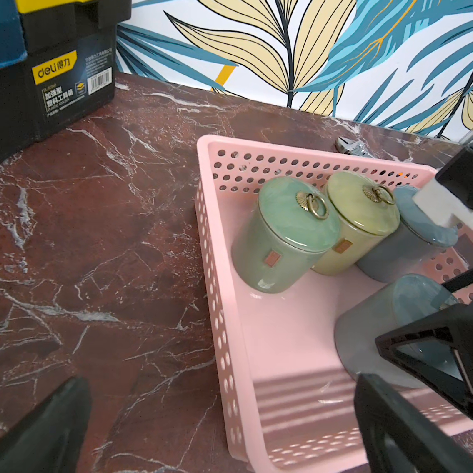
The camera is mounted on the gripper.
Operator: What's the camera's distance to the green canister seen at [290, 233] (mm)?
Robot: 230 mm
Operator: What's the camera's distance to the pink basket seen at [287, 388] (mm)?
Robot: 248 mm
Operator: What's the camera's distance to the yellow-green canister seen at [362, 200] (mm)?
Robot: 273 mm
Operator: If I want the jaws centered on the pink basket vertically in the wrist view, how far up or down do I go (mm)?
Robot: down 143 mm
